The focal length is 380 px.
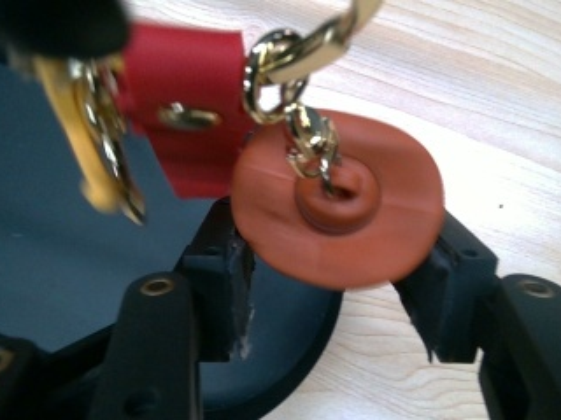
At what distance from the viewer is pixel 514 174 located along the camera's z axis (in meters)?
0.20

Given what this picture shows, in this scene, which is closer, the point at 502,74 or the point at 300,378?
the point at 300,378

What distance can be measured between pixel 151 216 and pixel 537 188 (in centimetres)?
20.7

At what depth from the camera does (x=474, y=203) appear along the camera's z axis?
7.93 inches

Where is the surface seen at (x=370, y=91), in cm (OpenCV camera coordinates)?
(5.0, -6.6, 21.0)

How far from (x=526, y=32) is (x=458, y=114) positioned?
6.6 cm

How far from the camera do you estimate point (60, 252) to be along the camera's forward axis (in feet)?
0.65

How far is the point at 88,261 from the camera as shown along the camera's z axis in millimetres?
198

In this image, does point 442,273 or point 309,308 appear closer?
point 442,273

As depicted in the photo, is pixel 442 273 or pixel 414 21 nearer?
pixel 442 273

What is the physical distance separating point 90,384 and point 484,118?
22.0 cm

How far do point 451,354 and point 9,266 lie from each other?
0.21 metres

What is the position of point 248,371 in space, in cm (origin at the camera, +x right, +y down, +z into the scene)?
(-1.6, 8.1, 19.0)

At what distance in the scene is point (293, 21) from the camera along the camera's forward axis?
21.6 cm

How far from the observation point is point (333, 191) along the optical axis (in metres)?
0.08

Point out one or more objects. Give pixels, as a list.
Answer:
- gold clasp (309, 139)
- red strap (183, 105)
- round reddish-brown disc (339, 203)

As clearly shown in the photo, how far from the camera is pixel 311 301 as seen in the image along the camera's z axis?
0.635 feet

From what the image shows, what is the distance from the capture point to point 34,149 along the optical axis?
0.674 feet
